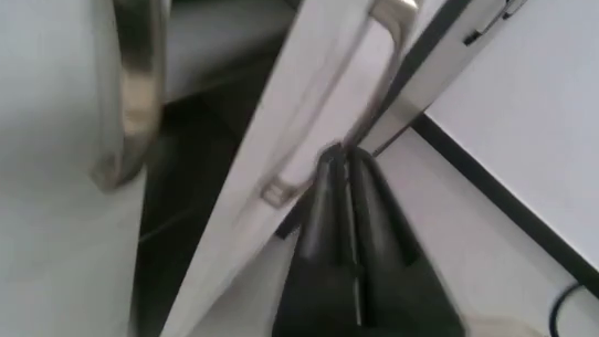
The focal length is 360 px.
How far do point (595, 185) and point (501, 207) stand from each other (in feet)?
1.017

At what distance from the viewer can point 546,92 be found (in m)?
1.038

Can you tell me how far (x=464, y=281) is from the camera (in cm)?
107.7

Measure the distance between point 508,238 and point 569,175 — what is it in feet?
1.068

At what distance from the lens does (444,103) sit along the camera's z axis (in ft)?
4.070

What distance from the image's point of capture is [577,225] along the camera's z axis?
41.72 inches

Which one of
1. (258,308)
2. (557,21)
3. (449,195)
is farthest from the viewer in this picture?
(449,195)

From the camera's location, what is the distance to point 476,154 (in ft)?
4.100

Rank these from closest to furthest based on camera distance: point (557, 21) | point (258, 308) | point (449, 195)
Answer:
point (258, 308)
point (557, 21)
point (449, 195)

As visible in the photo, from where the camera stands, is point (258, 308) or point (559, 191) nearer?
point (258, 308)

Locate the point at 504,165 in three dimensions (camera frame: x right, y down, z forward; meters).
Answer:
(0.700, -0.011, 1.199)

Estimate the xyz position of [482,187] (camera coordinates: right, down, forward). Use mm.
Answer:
(673, 69, 1297)

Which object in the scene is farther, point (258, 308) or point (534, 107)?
point (534, 107)

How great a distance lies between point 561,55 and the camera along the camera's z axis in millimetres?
979

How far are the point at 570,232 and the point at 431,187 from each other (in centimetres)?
44.4

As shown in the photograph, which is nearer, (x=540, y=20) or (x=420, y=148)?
(x=540, y=20)

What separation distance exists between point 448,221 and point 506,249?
270mm

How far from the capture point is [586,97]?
981 millimetres

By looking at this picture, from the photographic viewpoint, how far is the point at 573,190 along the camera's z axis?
106.1cm

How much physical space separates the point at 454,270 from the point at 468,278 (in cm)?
5.1

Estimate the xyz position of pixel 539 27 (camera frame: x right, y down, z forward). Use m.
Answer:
(0.679, -0.401, 0.984)

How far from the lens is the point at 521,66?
1053 mm

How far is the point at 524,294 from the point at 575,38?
2.653ft
